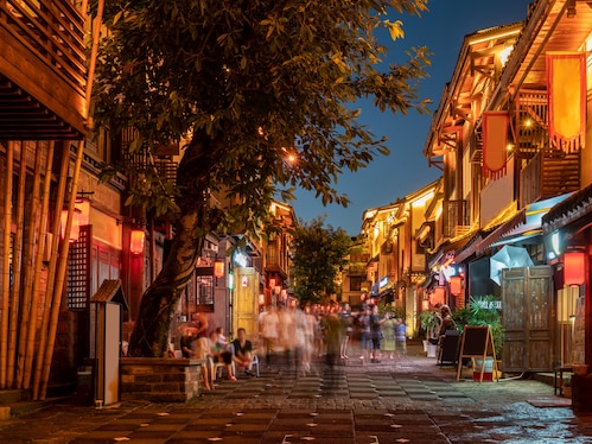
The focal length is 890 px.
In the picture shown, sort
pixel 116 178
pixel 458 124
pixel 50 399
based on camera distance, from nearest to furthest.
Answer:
pixel 50 399 < pixel 116 178 < pixel 458 124

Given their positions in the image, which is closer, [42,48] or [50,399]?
[42,48]

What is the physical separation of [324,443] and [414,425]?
7.13ft

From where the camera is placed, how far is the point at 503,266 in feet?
72.2

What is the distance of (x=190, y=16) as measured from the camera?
13.8 m

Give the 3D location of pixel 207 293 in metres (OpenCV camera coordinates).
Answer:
(-3.22, 2.60, 32.40)

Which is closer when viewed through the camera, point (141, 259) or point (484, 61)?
point (141, 259)

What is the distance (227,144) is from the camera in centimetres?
1493

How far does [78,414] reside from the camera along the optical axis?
13029 mm

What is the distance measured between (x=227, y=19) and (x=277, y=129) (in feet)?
6.51

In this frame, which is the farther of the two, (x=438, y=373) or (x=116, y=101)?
(x=438, y=373)

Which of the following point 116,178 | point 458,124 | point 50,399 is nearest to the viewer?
point 50,399

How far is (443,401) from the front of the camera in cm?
1546

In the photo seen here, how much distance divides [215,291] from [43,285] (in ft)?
59.0

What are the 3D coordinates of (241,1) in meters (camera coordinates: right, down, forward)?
(-0.83, -3.33, 13.58)

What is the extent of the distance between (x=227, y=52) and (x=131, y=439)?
19.6ft

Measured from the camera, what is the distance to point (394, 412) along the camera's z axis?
1355 centimetres

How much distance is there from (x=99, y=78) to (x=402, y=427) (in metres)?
8.37

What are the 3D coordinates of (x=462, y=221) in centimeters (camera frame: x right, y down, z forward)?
(640, -2, 3435)

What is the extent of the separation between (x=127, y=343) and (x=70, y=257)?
7.33 ft

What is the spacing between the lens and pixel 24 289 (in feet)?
47.4

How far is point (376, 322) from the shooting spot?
29979mm

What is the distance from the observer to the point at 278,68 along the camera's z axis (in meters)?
13.7
